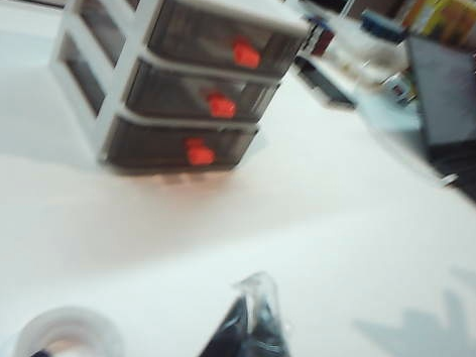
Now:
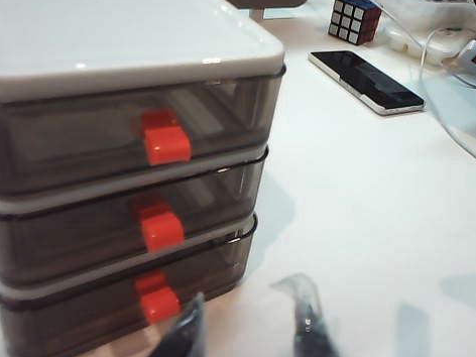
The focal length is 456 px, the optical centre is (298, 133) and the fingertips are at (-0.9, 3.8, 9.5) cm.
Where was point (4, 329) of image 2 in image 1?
[109, 142]
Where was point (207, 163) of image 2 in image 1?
[252, 78]
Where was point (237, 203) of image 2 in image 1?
[254, 111]
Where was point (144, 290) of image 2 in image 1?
[192, 146]
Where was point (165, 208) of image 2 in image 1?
[225, 95]
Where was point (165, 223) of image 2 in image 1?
[225, 104]
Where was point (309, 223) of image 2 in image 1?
[276, 151]
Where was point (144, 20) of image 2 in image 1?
out of view
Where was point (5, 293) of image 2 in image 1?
[125, 116]
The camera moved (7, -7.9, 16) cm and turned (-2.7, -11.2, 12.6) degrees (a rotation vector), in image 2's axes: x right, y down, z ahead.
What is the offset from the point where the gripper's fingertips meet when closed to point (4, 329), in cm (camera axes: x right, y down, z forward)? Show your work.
In image 1: (109, 142)
Lens distortion: small
With the camera's turn undone = (109, 142) rotated by (2.7, 11.2, -12.6) degrees = (210, 150)
Disparity in x = 210 - 4 = 206 px
Pixels from centre = 210 - 298 = -88 px
Depth = (focal length * move right - pixels from centre * move ahead) / disparity = (456 * 7 - (-88) * 16) / 206 = (3192 - (-1408)) / 206 = 4600 / 206 = 22.3 cm
Right of the camera = (x - centre x) * depth / focal length = (4 - 298) * 22.3 / 456 = -14.4 cm
Down from the camera = (y - centre y) * depth / focal length = (329 - 133) * 22.3 / 456 = 9.6 cm
Offset = (right, down, depth) - fingertips = (-14.4, 9.6, 22.3) - (-0.9, 3.8, 9.5) = (-13.5, 5.8, 12.8) cm
Between the fingers? no
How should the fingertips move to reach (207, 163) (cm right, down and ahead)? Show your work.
In image 1: (252, 78)
Lens distortion: small
With the camera's turn undone = (252, 78) rotated by (2.7, 11.2, -12.6) degrees = (327, 58)
Disparity in x = 327 - 207 = 120 px
Pixels from centre = 327 - 298 = 29 px
Depth = (focal length * move right - pixels from centre * move ahead) / disparity = (456 * 7 - 29 * 16) / 120 = (3192 - 464) / 120 = 2728 / 120 = 22.7 cm
Right of the camera = (x - centre x) * depth / focal length = (207 - 298) * 22.7 / 456 = -4.5 cm
Down from the camera = (y - centre y) * depth / focal length = (163 - 133) * 22.7 / 456 = 1.5 cm
Offset = (right, down, depth) - fingertips = (-4.5, 1.5, 22.7) - (-0.9, 3.8, 9.5) = (-3.6, -2.3, 13.2) cm
Between the fingers? no
